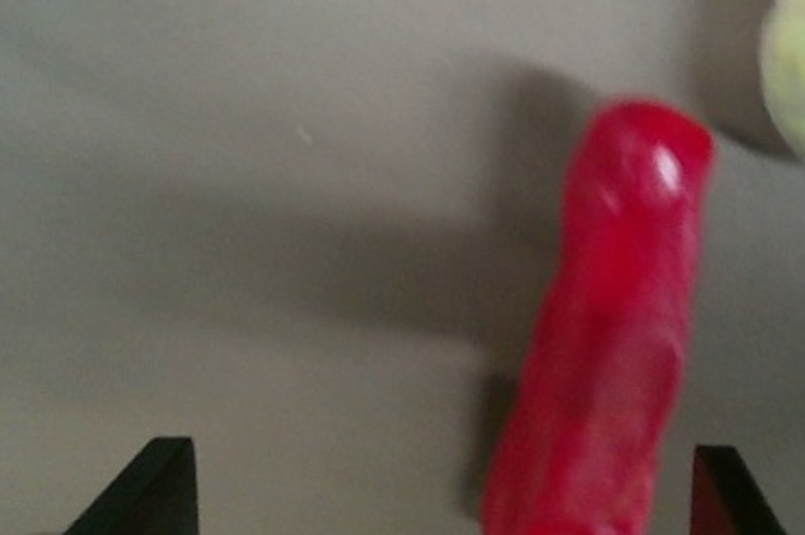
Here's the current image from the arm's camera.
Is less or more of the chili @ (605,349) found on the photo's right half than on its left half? More
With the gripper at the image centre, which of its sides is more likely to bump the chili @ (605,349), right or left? Right
